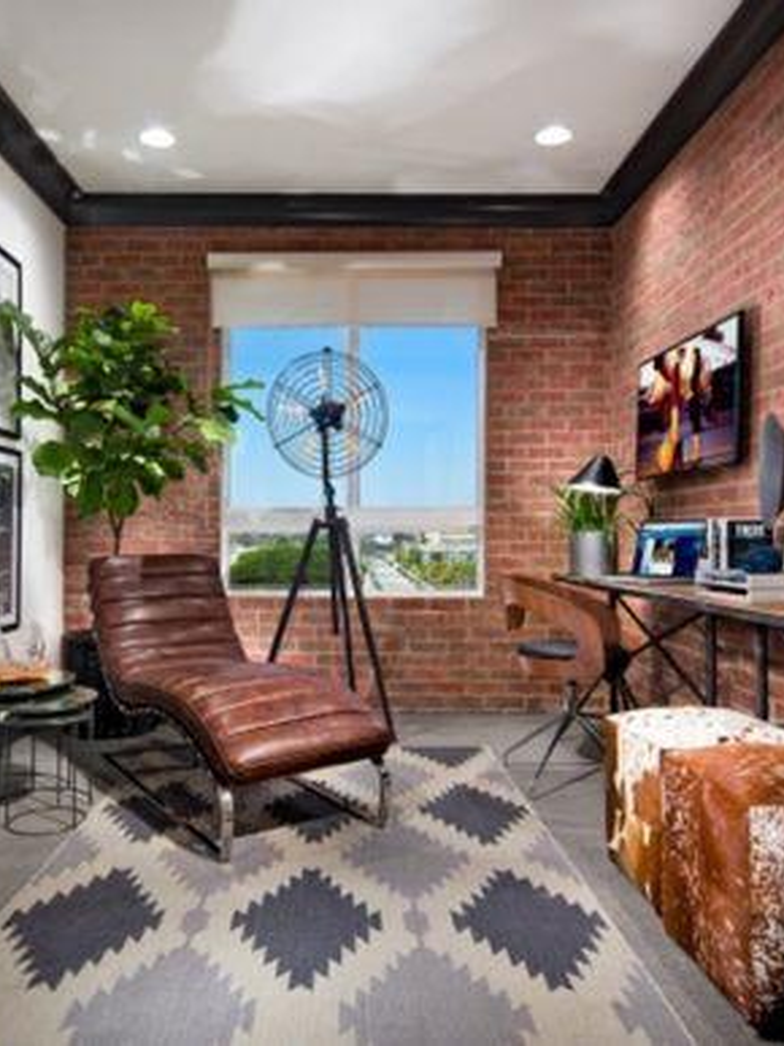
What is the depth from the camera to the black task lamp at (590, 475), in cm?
346.1
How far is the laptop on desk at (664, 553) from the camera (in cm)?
313.1
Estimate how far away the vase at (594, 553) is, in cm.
354.3
